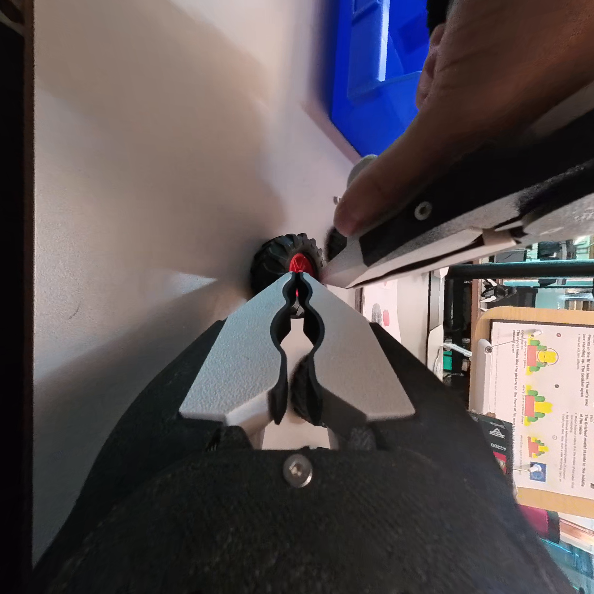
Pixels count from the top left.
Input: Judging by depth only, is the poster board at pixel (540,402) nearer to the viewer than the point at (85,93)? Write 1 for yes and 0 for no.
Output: 0
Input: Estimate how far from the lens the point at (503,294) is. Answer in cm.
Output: ~153.1 cm.
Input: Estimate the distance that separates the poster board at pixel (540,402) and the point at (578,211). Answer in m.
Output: ~0.536 m.
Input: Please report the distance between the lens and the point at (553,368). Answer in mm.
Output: ~426 mm.
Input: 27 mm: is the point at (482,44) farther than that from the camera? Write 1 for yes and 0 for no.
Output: 1
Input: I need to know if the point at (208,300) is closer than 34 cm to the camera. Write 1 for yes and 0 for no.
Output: 1
